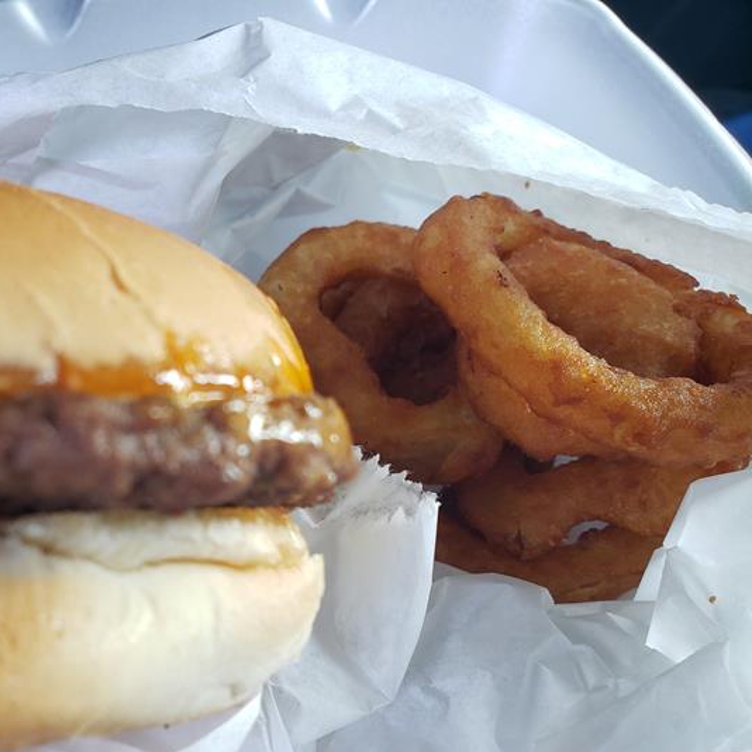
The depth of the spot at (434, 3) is 46 cm.
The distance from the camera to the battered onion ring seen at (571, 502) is 39 cm.
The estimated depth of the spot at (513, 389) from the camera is 37 cm.
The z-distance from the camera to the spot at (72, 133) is 39 cm.
